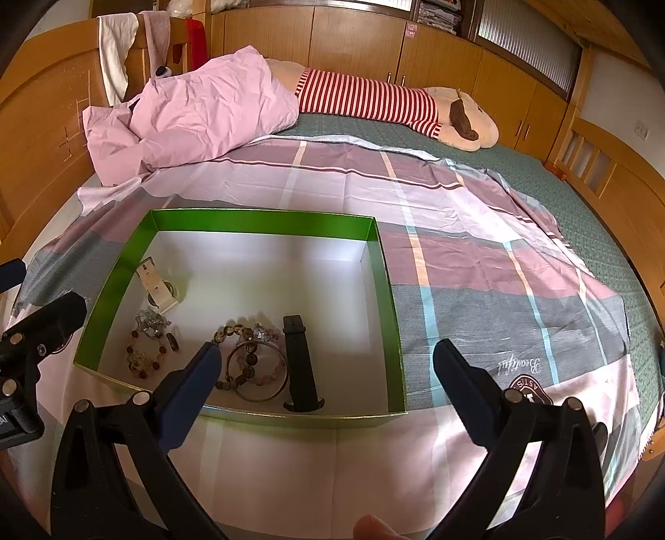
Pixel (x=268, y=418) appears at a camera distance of 5.8 in.
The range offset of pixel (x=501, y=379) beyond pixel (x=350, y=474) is 2.5 in.
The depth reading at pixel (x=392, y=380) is 7.1 in.
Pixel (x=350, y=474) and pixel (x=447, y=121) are 39.2 in apart.
